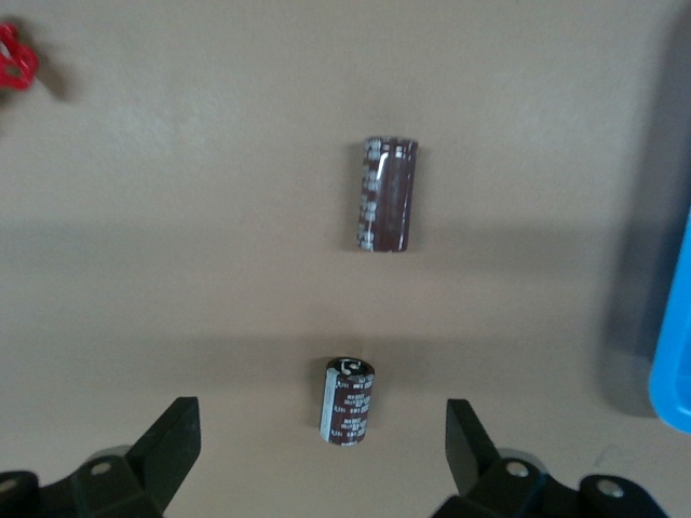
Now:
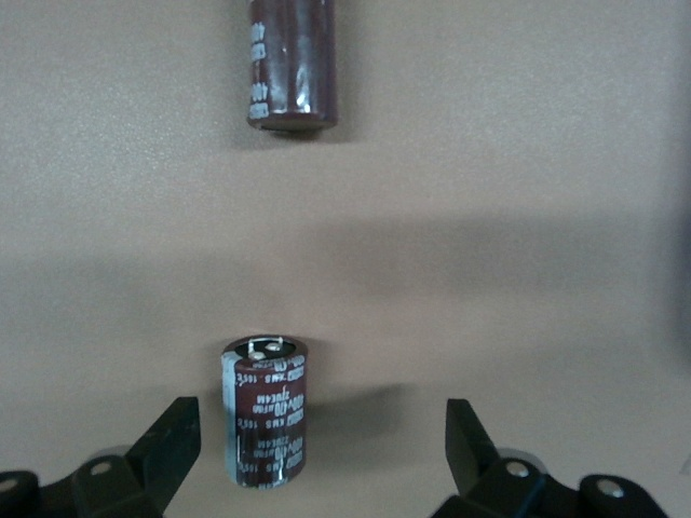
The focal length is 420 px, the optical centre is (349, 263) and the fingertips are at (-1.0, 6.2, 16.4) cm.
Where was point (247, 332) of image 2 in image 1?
[338, 354]
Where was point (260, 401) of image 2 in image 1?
[349, 397]
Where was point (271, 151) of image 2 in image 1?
[363, 253]
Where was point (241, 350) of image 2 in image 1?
[337, 367]
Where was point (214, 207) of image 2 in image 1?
[321, 279]
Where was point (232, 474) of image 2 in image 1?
[326, 436]
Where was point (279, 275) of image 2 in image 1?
[359, 323]
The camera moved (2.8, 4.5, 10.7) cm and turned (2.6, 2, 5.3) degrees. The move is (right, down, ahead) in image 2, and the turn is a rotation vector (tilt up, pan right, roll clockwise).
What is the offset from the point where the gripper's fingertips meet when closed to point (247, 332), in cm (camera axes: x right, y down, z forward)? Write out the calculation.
Same point in image 1: (338, 354)
Lens distortion: small
With the camera's turn undone = (338, 354) rotated by (-2.6, -2, -5.3) degrees = (333, 376)
Disparity in x = 333 − 247 = 86 px
Pixels from centre = 333 − 349 = -16 px
Depth = (focal length × move right − pixels from centre × move ahead) / disparity = (420 × 2.8 − (-16) × 10.7) / 86 = (1176 − (-171.2)) / 86 = 1347.2 / 86 = 15.7 cm
Right of the camera = (x − centre x) × depth / focal length = (247 − 349) × 15.7 / 420 = -3.8 cm
Down from the camera = (y − centre y) × depth / focal length = (332 − 263) × 15.7 / 420 = 2.6 cm
From the fingertips = (right, down, depth) − fingertips = (-3.8, 2.6, 15.7) − (-1.0, 6.2, 16.4) = (-2.8, -3.6, -0.7) cm
Would the fingertips close on that exact spot? no
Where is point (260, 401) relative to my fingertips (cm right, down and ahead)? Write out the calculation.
Same point in image 1: (349, 397)
Lens distortion: small
With the camera's turn undone = (349, 397) rotated by (-2.6, -2, -5.3) degrees = (348, 418)
Disparity in x = 348 − 260 = 88 px
Pixels from centre = 348 − 349 = -1 px
Depth = (focal length × move right − pixels from centre × move ahead) / disparity = (420 × 2.8 − (-1) × 10.7) / 88 = (1176 − (-10.7)) / 88 = 1186.7 / 88 = 13.5 cm
Right of the camera = (x − centre x) × depth / focal length = (260 − 349) × 13.5 / 420 = -2.9 cm
Down from the camera = (y − centre y) × depth / focal length = (401 − 263) × 13.5 / 420 = 4.4 cm
From the fingertips = (right, down, depth) − fingertips = (-2.9, 4.4, 13.5) − (-1.0, 6.2, 16.4) = (-1.9, -1.8, -2.9) cm
Would the fingertips close on that exact spot? no
